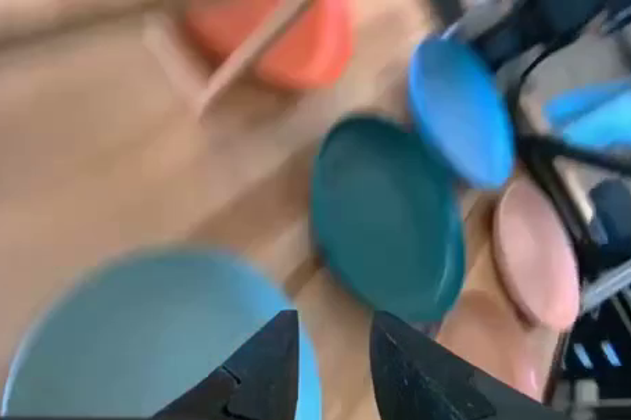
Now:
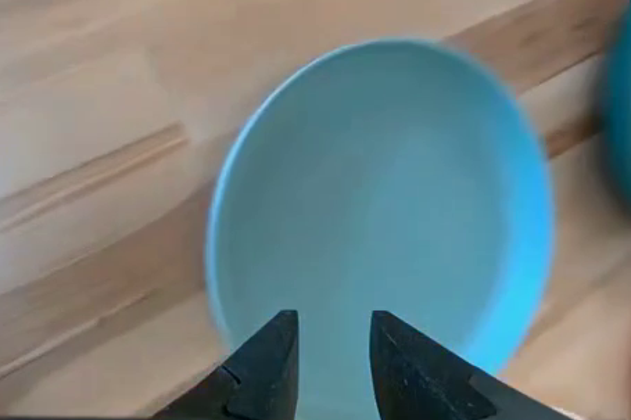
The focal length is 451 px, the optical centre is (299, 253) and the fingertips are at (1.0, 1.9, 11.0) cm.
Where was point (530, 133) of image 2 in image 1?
[266, 286]
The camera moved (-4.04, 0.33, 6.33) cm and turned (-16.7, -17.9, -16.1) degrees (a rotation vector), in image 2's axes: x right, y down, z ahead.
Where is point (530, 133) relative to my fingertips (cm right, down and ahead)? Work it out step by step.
In image 1: (266, 286)
Lens distortion: small
Without the rotation = (266, 286) rotated by (16.7, 17.9, 16.1) degrees = (420, 162)
Shift in x = 420 - 530 = -110 px
Pixels from centre = 420 - 299 = 121 px
Depth = (focal length * move right - pixels from centre * move ahead) / shift = (451 * (-4.04) - 121 * 6.33) / (-110) = (-1822.04 - 765.93) / (-110) = -2587.97 / (-110) = 23.5 cm
Right of the camera ≈ 12.2 cm
Down from the camera ≈ -6.3 cm
From the fingertips = (right, down, depth) - fingertips = (12.2, -6.3, 23.5) - (1.0, 1.9, 11.0) = (11.2, -8.2, 12.5) cm
Between the fingers? no
